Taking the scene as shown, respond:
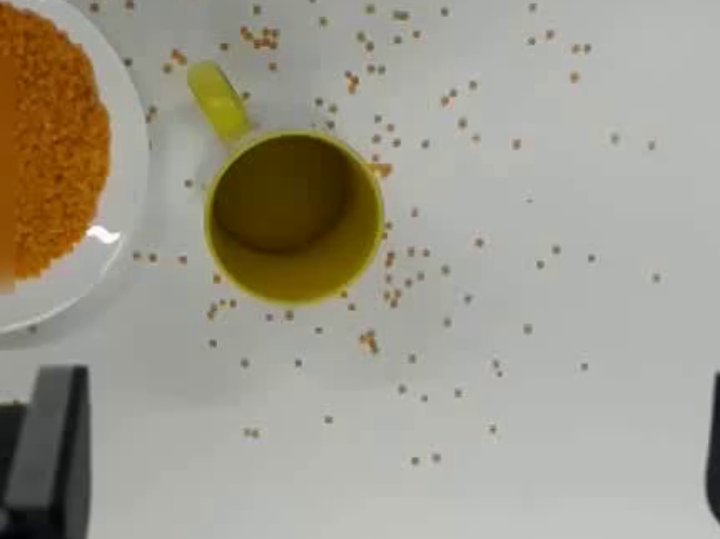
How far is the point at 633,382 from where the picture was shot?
67.0 cm

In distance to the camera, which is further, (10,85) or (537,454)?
(537,454)

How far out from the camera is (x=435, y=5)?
0.60 metres

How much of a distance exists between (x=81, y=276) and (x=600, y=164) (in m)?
0.28

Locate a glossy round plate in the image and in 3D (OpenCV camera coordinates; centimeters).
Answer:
(129,146), at (-11.8, -6.3, 57.2)

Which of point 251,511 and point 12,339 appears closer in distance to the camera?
point 12,339

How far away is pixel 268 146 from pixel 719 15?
244 mm

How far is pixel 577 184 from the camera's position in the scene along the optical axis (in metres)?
0.64

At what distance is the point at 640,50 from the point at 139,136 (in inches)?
10.38

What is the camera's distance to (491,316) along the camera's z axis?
0.65 metres

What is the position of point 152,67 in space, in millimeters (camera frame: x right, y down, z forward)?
(-107, -104, 579)

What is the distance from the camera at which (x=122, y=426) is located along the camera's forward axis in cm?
62.2

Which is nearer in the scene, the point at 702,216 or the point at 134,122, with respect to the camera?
the point at 134,122

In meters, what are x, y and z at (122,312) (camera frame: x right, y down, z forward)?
(-0.129, 0.024, 0.607)

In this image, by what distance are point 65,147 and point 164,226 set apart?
0.07 m

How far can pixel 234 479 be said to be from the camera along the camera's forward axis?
0.64 m

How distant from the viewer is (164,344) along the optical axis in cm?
61.6

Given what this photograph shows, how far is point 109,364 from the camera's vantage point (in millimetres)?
612
